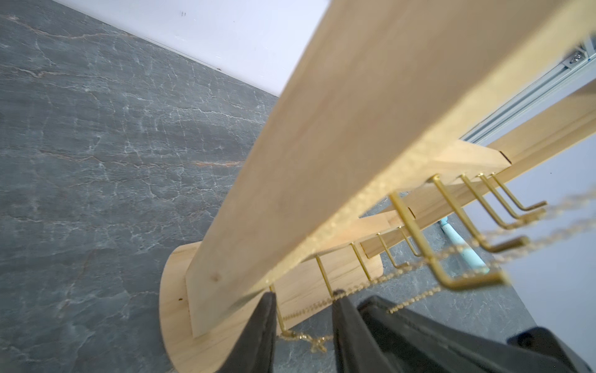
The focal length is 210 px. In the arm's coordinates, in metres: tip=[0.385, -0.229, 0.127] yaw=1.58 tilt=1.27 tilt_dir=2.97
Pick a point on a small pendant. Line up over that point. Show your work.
Small pendant: at (317, 345)
Going straight down, the gripper lands at: (233, 338)
Gap right in the picture: about 0.081 m
Gap up in the picture: about 0.001 m
Picture right, in the arm's axes = (cos(yaw), sin(yaw)) = (cos(1.58), sin(1.58)) = (-0.009, 1.000)
Picture up, in the arm's axes = (-sin(yaw), cos(yaw)) = (-1.000, -0.009)
Move = gap right * picture right + gap up * picture up = 0.081 * (-0.009, 1.000) + 0.001 * (-1.000, -0.009) = (-0.002, 0.081) m
Target = tip + move = (0.385, -0.229) + (-0.002, 0.081) = (0.383, -0.148) m
Length of the move = sqrt((-0.002)^2 + 0.081^2) = 0.081 m
Lined up to begin with (within 0.02 m)? 0.081 >= 0.02, so no
